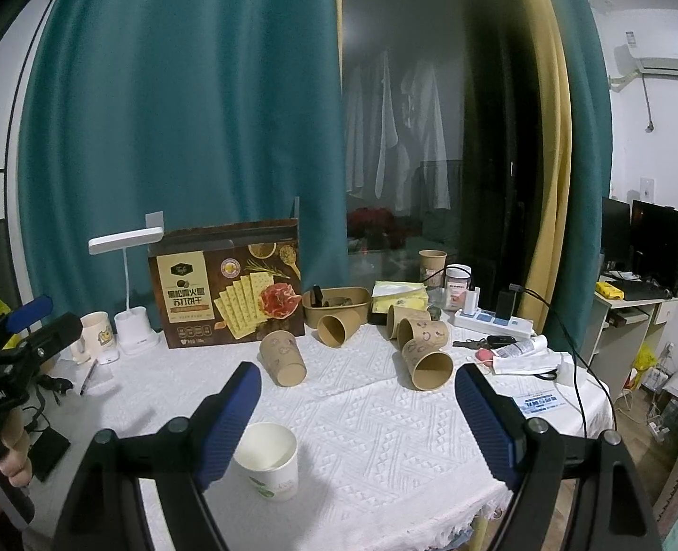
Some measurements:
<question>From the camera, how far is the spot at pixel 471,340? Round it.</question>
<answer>I'd estimate 58 cm.</answer>
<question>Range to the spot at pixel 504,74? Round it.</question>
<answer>84 cm or so.</answer>
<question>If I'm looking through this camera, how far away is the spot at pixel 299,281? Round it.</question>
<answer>I'd estimate 61 cm.</answer>
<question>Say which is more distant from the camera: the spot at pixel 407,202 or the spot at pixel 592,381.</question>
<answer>The spot at pixel 407,202 sits farther back.</answer>
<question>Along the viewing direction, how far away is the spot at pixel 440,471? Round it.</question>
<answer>29 cm from the camera.</answer>
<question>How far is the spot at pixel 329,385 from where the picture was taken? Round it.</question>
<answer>Estimated at 47 cm.</answer>
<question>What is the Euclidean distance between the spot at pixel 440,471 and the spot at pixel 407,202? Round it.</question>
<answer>They're about 118 cm apart.</answer>
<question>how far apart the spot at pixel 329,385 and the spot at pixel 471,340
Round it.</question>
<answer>Estimated: 33 cm.</answer>
